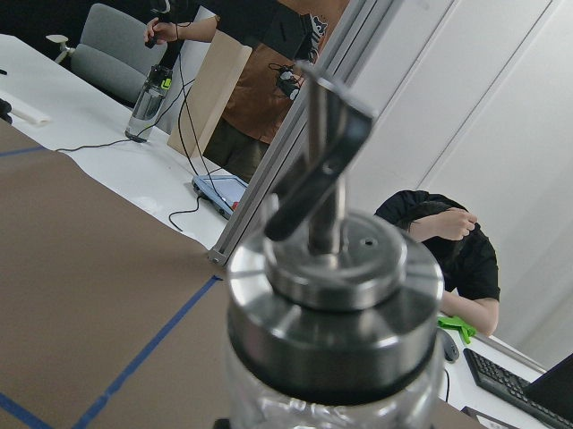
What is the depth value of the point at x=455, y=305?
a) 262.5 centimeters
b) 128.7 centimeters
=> b)
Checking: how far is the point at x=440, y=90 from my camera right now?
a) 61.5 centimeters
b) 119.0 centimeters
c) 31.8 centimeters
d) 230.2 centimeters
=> d)
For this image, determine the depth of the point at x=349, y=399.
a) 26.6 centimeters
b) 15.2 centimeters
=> b)
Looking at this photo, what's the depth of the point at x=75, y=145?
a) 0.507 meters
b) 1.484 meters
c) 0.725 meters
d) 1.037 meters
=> d)
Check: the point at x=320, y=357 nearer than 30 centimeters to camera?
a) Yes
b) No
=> a)
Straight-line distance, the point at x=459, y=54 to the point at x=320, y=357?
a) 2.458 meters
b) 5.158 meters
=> a)
